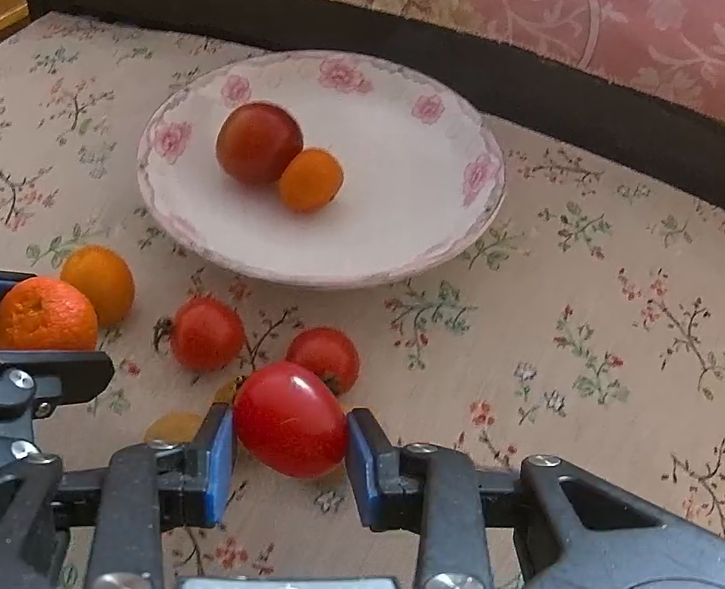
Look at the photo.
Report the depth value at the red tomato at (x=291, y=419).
About 13.4 centimetres.
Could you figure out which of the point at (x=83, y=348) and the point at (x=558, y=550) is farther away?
The point at (x=83, y=348).
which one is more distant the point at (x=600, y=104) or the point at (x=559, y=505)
The point at (x=600, y=104).
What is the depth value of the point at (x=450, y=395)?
About 22.7 centimetres.
